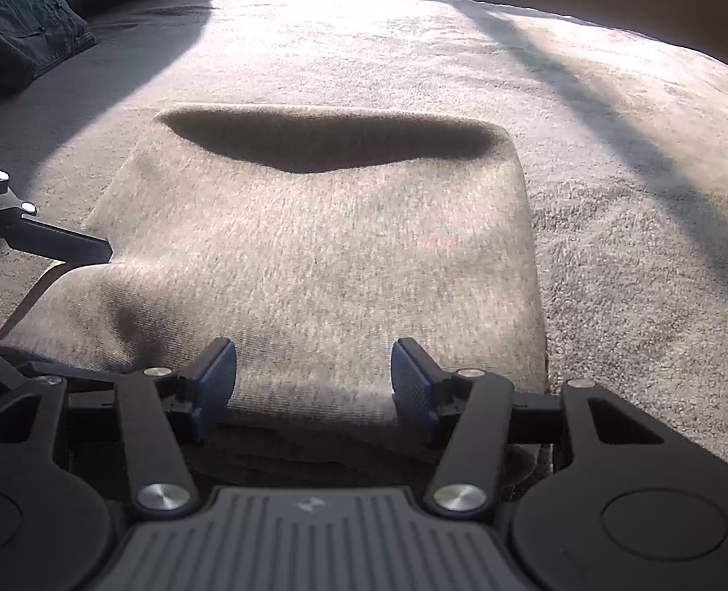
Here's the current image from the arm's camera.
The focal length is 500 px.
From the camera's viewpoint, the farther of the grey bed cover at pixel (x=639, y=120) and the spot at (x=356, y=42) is the spot at (x=356, y=42).
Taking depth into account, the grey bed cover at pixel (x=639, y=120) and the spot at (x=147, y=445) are 569 mm apart.
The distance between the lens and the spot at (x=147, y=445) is 68 mm.
